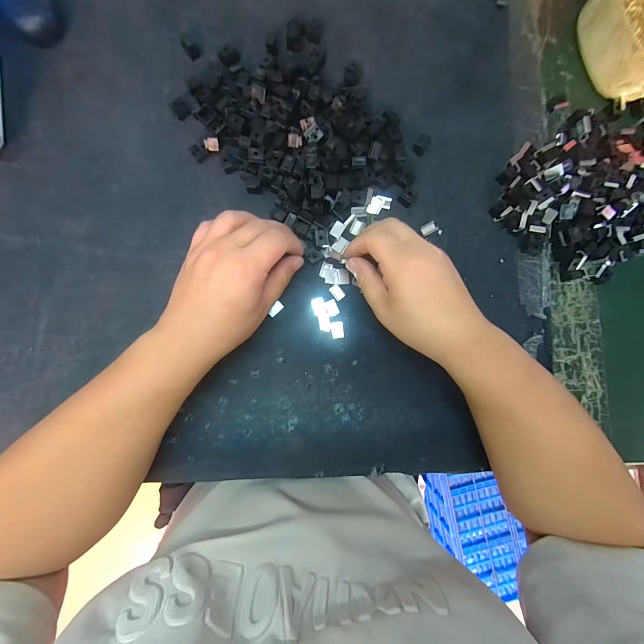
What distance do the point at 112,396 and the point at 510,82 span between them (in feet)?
1.710

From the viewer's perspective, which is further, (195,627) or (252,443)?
(252,443)

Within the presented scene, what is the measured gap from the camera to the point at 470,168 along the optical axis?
12.85 inches

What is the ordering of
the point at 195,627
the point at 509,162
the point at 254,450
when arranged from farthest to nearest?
the point at 509,162 > the point at 254,450 > the point at 195,627

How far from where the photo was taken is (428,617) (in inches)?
7.96

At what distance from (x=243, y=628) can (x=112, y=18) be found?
1.909 feet

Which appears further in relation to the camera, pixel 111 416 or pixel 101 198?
pixel 101 198

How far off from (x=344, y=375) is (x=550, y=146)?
0.331 m

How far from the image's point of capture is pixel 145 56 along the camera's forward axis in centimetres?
31.3

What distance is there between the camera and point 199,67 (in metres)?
0.316

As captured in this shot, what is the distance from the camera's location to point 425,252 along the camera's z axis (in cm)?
22.9

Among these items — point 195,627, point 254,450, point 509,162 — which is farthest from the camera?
point 509,162

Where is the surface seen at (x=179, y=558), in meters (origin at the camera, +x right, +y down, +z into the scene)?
(-0.112, 0.186, 0.229)

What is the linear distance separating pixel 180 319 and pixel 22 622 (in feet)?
0.738

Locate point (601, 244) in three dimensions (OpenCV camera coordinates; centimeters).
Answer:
(30.8, -8.5, 31.9)

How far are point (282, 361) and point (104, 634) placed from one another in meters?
0.220

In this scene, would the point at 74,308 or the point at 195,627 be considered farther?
the point at 74,308

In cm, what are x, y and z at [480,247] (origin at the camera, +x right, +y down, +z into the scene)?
(17.5, -8.3, 32.1)

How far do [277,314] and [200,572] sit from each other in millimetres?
221

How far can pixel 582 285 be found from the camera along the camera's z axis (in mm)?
330

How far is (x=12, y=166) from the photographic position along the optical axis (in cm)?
29.8

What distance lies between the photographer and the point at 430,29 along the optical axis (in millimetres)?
336

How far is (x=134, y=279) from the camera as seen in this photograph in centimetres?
29.6
